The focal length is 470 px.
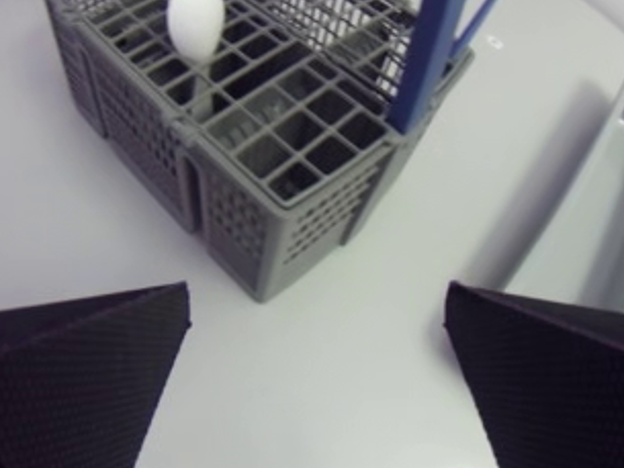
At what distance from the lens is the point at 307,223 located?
19.3 cm

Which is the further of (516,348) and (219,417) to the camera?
(219,417)

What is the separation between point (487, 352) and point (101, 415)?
0.242 feet

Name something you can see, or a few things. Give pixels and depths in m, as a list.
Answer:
- basket [240, 74]: 0.194 m

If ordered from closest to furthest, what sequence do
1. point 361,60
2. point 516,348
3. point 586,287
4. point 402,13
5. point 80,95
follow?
1. point 516,348
2. point 361,60
3. point 402,13
4. point 80,95
5. point 586,287

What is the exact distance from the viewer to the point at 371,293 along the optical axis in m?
0.285

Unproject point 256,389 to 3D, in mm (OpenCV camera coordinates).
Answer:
(-31, 87, 248)

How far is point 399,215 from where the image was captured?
314 millimetres

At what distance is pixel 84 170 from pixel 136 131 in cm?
7.8

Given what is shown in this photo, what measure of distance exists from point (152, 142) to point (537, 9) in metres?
0.501

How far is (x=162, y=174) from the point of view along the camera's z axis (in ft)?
0.816

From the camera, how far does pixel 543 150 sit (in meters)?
0.368

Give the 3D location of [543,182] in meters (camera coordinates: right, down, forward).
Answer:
(0.191, -0.038, 0.350)

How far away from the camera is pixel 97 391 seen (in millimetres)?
69

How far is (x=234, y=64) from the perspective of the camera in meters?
0.204

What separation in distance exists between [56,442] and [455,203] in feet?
1.014

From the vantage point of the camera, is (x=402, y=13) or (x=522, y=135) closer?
(x=402, y=13)

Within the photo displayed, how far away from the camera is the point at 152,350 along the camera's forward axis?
0.090 metres
